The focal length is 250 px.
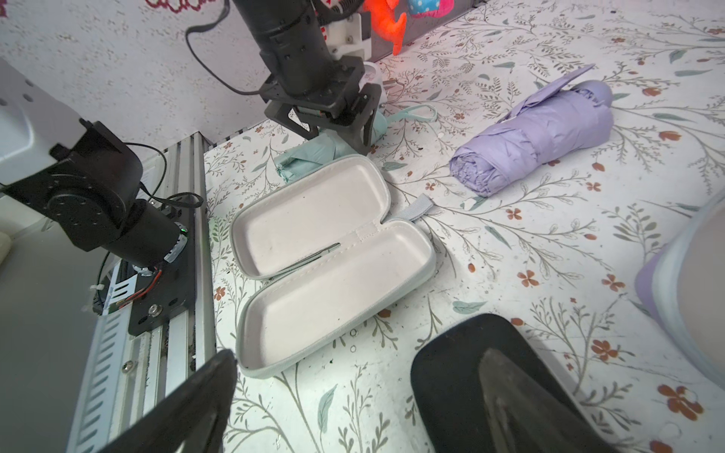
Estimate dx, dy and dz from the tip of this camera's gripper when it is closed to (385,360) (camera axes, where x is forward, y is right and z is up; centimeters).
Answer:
(10.3, 2.0, -5.1)

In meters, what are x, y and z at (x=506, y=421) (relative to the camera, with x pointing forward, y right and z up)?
(0.083, 0.048, -0.061)

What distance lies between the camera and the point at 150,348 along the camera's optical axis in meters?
0.261

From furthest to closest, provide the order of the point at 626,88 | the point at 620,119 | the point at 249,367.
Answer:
1. the point at 626,88
2. the point at 620,119
3. the point at 249,367

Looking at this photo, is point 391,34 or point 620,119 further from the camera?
point 391,34

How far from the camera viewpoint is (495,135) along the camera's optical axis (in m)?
0.245

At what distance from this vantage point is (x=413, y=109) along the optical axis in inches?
15.37

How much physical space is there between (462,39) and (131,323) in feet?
2.137

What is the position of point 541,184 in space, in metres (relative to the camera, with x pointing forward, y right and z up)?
(0.254, 0.183, 0.034)

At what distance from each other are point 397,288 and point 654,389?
6.36 inches

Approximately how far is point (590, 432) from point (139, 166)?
36.8 centimetres

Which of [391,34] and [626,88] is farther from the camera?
[391,34]

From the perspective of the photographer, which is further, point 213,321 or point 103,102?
point 103,102

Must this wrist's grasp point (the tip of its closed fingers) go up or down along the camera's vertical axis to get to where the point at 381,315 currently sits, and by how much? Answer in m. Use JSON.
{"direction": "down", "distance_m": 0.025}

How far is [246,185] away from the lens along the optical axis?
15.29 inches

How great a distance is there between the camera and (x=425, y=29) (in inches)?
21.99

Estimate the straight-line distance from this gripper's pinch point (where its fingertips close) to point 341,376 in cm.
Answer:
12.3

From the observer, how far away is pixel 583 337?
17.5 cm

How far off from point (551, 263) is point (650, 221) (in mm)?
87

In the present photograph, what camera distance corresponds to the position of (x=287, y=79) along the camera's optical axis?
229 mm

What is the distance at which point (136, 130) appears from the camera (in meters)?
0.506

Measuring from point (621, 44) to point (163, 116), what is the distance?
2.561ft

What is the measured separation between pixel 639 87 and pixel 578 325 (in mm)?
300

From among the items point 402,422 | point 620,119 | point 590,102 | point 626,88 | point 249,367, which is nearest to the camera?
point 402,422

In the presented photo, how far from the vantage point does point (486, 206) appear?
0.842 feet

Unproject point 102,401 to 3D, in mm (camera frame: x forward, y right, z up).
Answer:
(236, -240, -157)

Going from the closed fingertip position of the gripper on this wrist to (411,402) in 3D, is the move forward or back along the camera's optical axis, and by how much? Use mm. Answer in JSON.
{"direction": "forward", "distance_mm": 84}
